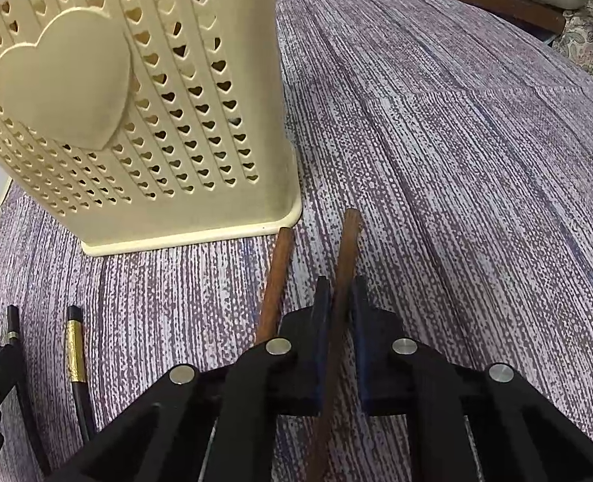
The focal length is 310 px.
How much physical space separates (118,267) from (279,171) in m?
0.103

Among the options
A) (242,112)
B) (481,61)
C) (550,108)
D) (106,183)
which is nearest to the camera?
(242,112)

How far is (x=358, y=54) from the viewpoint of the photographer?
0.222 meters

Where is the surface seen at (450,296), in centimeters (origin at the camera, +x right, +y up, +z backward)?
(6.5, -2.5, -12.3)

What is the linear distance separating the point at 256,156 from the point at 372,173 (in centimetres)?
7.5

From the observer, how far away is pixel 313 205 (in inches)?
6.05

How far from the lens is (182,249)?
15.0 centimetres

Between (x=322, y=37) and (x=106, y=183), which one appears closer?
(x=106, y=183)

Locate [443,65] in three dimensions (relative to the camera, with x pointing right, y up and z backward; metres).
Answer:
(0.117, 0.142, -0.205)

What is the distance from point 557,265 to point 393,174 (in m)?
0.103

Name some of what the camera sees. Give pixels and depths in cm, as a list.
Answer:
- cream perforated utensil holder (135, 83): 7.2 cm
- purple striped tablecloth (490, 183): 14.7 cm
- brown wooden chopstick (349, 234): 14.2 cm

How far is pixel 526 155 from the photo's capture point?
0.153 m

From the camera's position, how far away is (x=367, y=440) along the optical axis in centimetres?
10.0

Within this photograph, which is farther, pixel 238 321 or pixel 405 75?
pixel 405 75

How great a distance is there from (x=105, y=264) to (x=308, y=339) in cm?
12.9

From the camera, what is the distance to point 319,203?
6.05 inches

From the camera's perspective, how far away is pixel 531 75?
0.198m

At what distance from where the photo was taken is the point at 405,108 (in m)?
0.182
